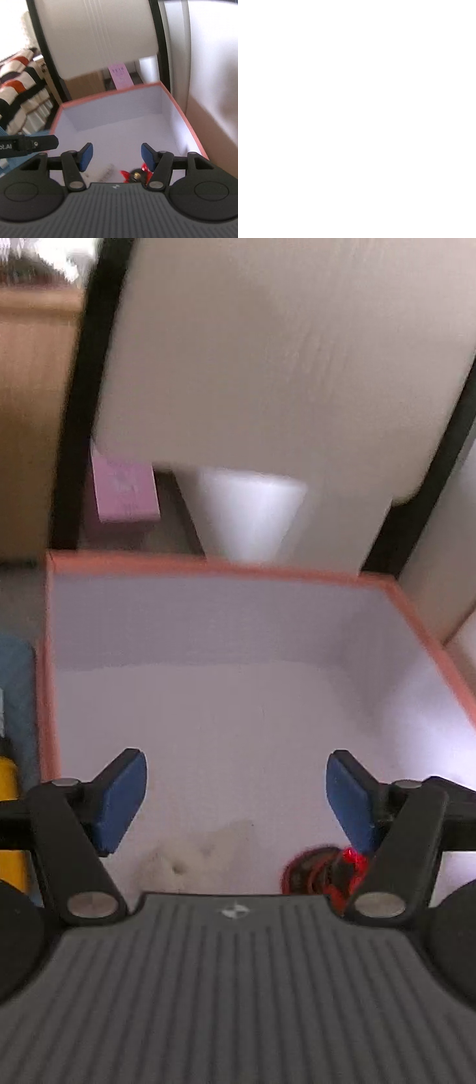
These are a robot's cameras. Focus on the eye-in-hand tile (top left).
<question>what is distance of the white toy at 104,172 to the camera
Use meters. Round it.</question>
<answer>0.29 meters</answer>
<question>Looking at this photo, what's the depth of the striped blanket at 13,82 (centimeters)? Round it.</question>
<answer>66 centimeters</answer>
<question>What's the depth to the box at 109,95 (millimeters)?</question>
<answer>377 millimeters</answer>
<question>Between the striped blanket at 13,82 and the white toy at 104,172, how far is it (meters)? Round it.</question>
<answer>0.82 meters</answer>
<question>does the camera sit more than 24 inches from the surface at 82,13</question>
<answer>Nope</answer>
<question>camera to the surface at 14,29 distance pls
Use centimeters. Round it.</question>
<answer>76 centimeters</answer>
